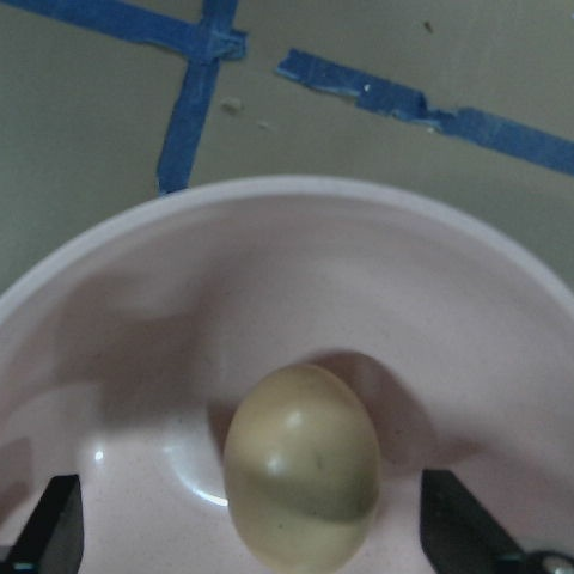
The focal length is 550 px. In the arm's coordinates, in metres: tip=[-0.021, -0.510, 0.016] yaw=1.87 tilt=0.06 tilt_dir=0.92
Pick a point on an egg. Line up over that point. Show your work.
Egg: pixel (300, 460)
Spot straight below the gripper: (247, 487)
Offset right in the picture ≈ 0.010 m
Offset up in the picture ≈ 0.020 m
Picture right, in the arm's axes = (cos(yaw), sin(yaw)) = (cos(1.87), sin(1.87)) = (-0.295, 0.956)
Picture up, in the arm's axes = (-sin(yaw), cos(yaw)) = (-0.956, -0.295)
Move = offset right * picture right + offset up * picture up = 0.010 * (-0.295, 0.956) + 0.020 * (-0.956, -0.295) = (-0.022, 0.004) m
New position = tip + move = (-0.021, -0.510) + (-0.022, 0.004) = (-0.043, -0.506) m
Distance to move = sqrt((-0.022)^2 + 0.004^2) = 0.022 m
Lined up to begin with (within 0.02 m)? 0.022 >= 0.02, so no
